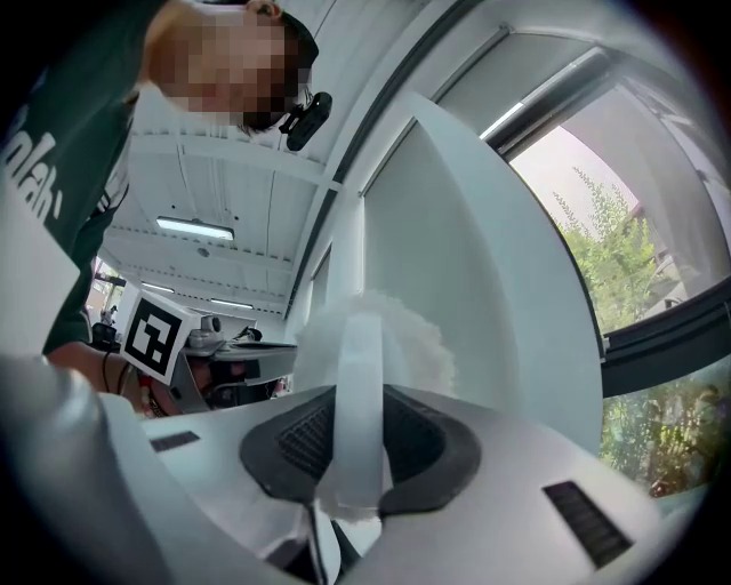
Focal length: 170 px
- Which one is deeper in the image, point (459, 279) or point (302, 227)?
- point (302, 227)
- Is point (348, 290) more in the foreground than point (474, 387)? True or false?
- false
- For this image, determine the depth of point (490, 369). No need to be exact.
- 13 in
